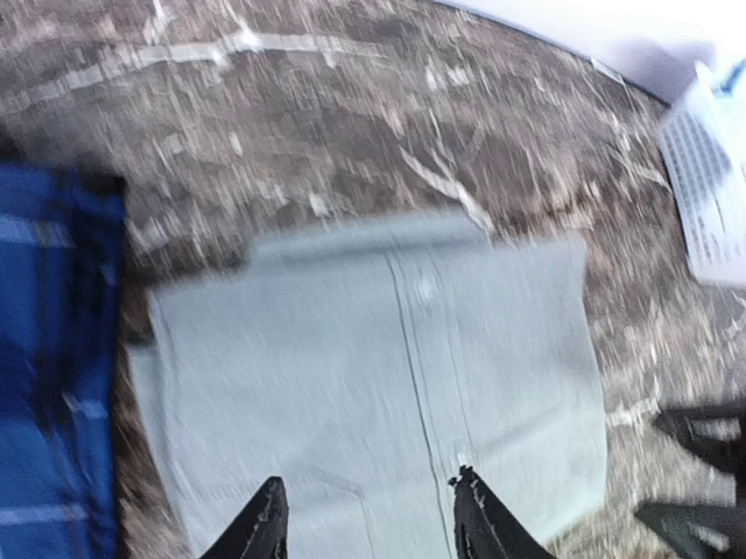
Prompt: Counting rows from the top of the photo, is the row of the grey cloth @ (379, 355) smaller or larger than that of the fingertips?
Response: smaller

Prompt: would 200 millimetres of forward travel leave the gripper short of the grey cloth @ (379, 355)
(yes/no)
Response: no

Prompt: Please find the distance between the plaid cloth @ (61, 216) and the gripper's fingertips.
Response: 5 inches

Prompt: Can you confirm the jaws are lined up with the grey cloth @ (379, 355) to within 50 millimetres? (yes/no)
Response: yes

